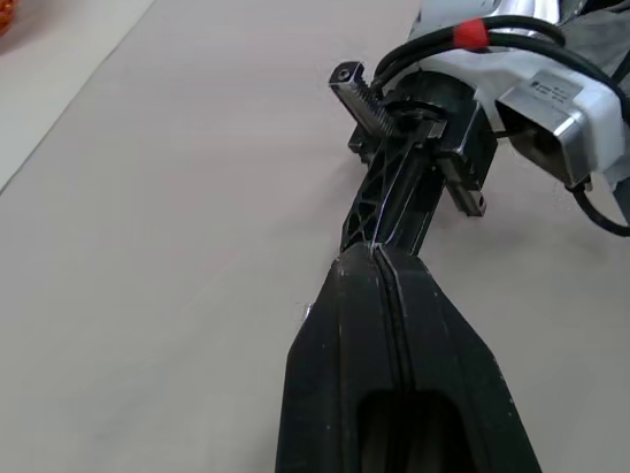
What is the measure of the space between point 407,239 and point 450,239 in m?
0.06

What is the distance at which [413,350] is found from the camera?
0.06m

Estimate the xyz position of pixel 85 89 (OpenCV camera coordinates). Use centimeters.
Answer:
(-17.5, -11.3, 34.7)

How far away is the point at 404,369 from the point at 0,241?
26.3 cm

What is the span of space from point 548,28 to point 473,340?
160 millimetres

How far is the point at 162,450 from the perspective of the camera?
0.18 meters

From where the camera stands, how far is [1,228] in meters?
0.26

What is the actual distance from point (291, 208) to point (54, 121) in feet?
0.63

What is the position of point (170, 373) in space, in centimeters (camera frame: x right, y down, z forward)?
(-6.3, 6.0, 19.9)

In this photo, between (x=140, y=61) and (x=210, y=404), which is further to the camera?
(x=140, y=61)

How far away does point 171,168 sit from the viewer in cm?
28.5

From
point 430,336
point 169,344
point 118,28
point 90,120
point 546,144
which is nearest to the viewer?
point 430,336

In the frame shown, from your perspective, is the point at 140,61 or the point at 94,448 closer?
the point at 94,448

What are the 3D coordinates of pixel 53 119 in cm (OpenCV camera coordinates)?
(-18.5, -8.3, 32.3)

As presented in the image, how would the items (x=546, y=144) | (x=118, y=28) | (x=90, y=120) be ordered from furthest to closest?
(x=118, y=28) > (x=90, y=120) > (x=546, y=144)

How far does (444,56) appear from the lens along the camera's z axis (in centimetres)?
19.7

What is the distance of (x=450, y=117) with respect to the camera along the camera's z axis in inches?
7.46

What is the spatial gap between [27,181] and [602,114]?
307 millimetres

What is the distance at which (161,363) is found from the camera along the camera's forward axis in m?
0.20

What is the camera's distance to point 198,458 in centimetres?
17.7

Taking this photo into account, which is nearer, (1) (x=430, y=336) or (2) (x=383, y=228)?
(1) (x=430, y=336)

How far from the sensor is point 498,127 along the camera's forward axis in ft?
0.64

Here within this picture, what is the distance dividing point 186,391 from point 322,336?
14.6 cm
